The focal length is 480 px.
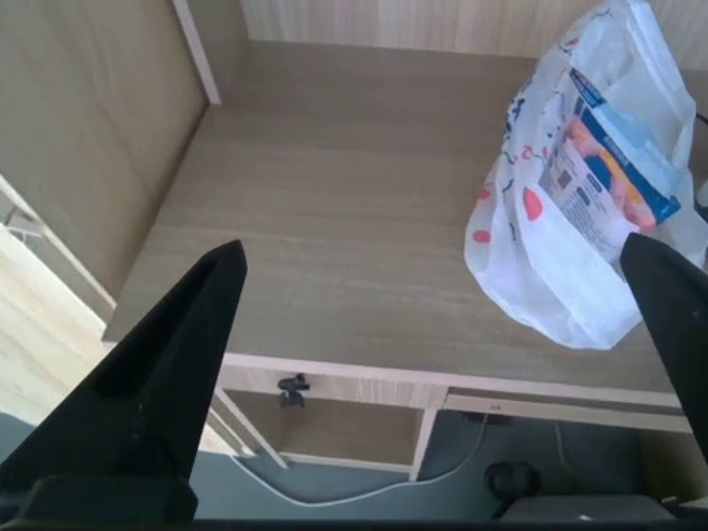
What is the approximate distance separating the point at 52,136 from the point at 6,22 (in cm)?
8.0

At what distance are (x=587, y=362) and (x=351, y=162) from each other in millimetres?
316

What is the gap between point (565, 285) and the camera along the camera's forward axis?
1.250 feet

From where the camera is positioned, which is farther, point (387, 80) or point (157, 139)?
point (387, 80)

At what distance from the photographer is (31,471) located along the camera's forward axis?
70 millimetres

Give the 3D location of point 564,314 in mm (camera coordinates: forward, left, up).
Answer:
(387, -170, -40)

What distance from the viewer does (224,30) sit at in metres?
0.60

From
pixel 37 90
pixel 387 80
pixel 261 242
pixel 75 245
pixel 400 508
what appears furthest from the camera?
pixel 400 508

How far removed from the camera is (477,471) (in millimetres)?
1003

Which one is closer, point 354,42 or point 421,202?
point 421,202

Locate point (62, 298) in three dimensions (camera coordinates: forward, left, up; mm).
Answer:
(462, 265, -31)

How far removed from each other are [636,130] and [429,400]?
31.9cm

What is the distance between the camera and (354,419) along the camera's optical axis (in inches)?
38.00

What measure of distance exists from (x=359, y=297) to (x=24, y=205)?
0.27m

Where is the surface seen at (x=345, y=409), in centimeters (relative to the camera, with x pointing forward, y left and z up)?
(97.3, 1.7, -28.7)

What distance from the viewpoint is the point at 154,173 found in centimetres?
53.0

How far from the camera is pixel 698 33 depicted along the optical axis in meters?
0.59

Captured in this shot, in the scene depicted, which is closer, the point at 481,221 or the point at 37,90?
the point at 37,90

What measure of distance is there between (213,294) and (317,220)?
0.40 meters

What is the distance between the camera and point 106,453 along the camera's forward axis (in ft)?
0.24

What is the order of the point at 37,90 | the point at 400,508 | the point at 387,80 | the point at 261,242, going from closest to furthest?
the point at 37,90 < the point at 261,242 < the point at 387,80 < the point at 400,508

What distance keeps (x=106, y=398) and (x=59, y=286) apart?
0.42 m

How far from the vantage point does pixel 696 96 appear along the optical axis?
0.60 meters
